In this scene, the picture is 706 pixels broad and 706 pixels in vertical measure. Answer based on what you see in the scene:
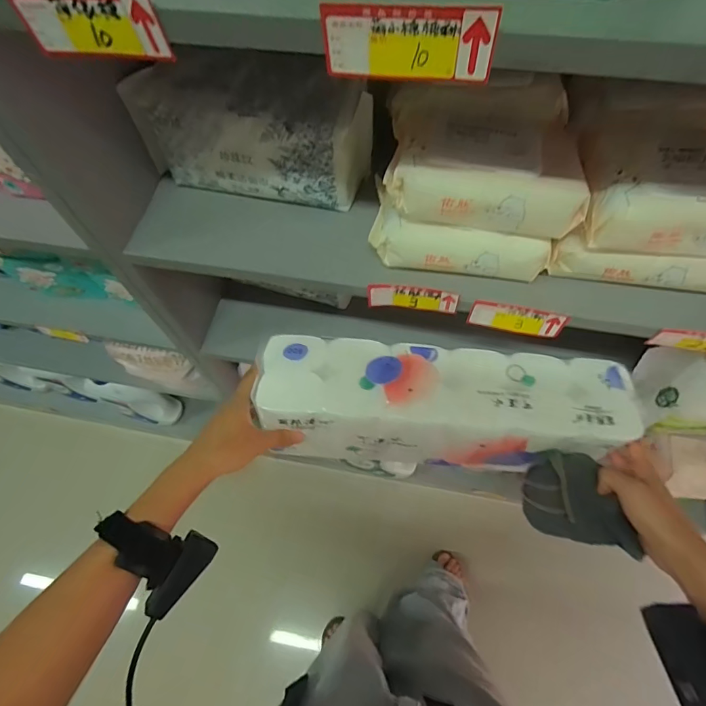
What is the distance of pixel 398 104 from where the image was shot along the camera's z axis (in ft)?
1.387

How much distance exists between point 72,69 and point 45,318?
0.820 metres

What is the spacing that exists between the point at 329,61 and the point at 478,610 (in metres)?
1.440

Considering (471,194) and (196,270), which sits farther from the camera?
(196,270)

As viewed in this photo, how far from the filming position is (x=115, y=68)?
1.378ft

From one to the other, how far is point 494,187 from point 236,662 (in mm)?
1457

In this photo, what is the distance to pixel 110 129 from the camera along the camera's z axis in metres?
0.434

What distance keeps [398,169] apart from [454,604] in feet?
3.644

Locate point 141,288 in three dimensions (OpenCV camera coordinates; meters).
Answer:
(-0.255, -0.078, 0.531)

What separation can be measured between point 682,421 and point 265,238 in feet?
1.940

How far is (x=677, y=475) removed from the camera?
0.736 meters

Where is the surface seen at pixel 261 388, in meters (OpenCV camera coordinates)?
(-0.092, 0.036, 0.438)

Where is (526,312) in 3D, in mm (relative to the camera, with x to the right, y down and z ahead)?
(168, -39, 425)

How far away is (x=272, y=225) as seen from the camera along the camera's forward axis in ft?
1.971

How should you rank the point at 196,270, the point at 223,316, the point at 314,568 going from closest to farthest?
the point at 196,270, the point at 223,316, the point at 314,568

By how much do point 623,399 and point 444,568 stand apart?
35.47 inches

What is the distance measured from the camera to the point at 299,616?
4.676ft

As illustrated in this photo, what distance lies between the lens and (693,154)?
34.8 centimetres

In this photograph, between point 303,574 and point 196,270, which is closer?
point 196,270

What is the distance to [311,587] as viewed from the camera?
1441mm

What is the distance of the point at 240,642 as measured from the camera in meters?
1.293

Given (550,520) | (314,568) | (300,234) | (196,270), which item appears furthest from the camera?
(314,568)

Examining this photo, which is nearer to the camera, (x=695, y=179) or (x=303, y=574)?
(x=695, y=179)
